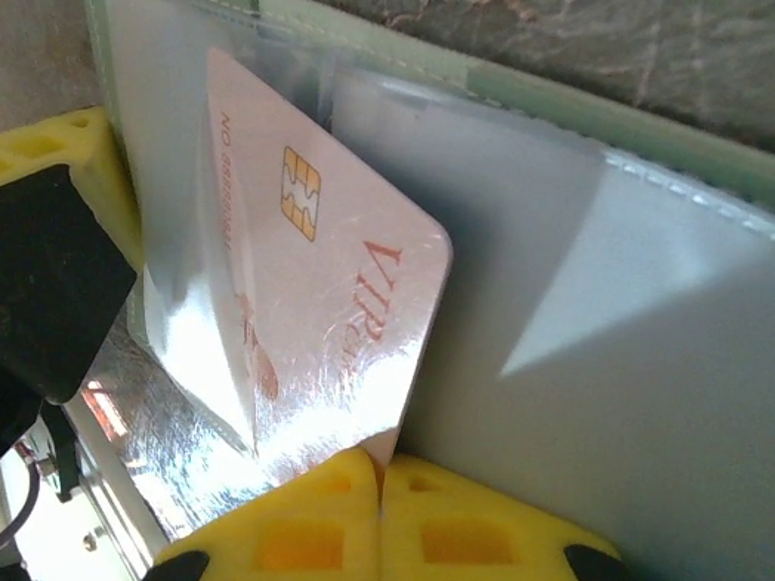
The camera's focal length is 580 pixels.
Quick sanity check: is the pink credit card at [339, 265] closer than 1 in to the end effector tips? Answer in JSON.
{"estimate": false}
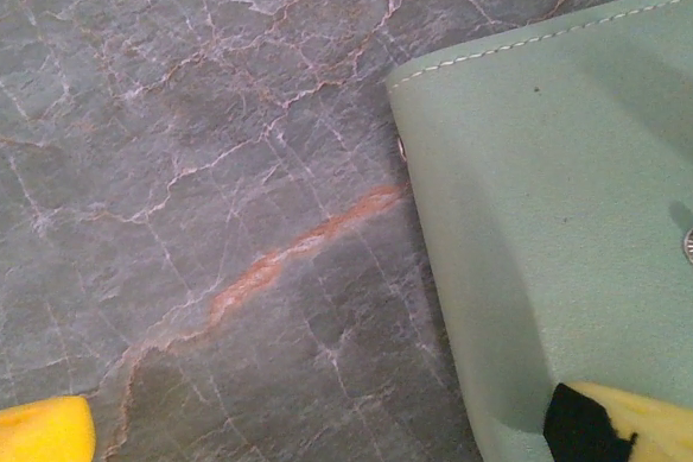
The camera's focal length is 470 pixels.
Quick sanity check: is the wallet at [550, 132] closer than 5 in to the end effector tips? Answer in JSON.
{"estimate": true}
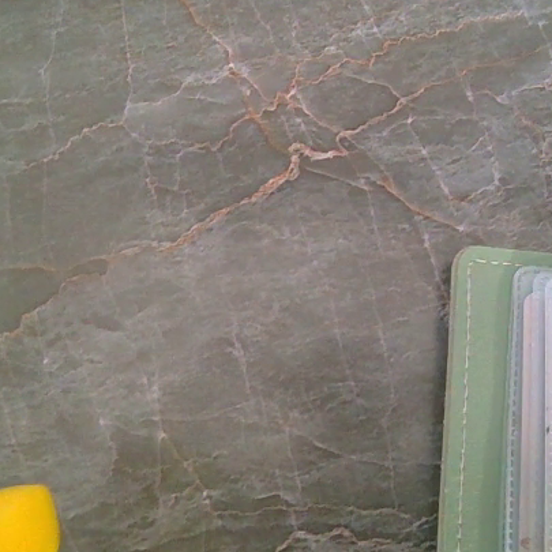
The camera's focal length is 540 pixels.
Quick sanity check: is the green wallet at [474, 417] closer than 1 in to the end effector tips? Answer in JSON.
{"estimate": false}
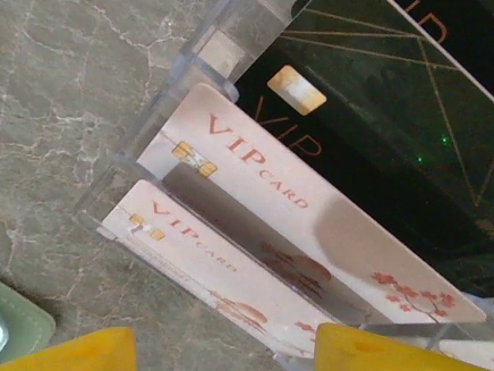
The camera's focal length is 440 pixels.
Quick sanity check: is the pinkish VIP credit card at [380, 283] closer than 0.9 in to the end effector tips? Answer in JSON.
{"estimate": false}
